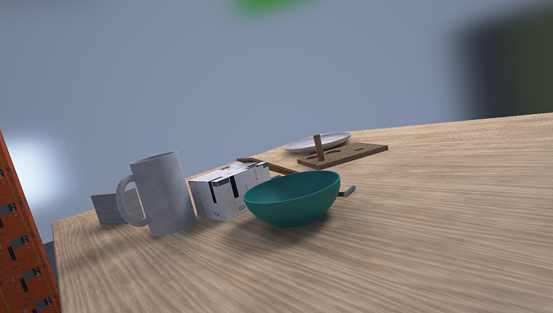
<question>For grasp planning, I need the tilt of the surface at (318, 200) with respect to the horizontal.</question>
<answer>74°</answer>
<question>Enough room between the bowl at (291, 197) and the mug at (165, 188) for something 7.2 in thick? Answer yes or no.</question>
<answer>No</answer>
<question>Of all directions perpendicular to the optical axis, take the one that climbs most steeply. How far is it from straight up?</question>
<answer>9°</answer>
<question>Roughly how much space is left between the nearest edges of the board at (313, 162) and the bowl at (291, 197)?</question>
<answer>6.9 in</answer>
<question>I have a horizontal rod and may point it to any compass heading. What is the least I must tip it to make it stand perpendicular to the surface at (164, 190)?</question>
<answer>0°</answer>
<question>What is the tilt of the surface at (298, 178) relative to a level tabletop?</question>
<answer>76°</answer>
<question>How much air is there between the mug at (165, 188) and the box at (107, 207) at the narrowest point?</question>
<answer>3.4 in</answer>
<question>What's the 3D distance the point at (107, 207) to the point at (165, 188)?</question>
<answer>8.2 in</answer>
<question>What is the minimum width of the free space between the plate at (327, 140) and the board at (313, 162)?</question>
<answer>1.8 in</answer>
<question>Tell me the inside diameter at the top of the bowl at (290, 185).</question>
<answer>4.8 in</answer>
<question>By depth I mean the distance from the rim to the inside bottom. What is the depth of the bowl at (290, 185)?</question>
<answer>1.4 in</answer>
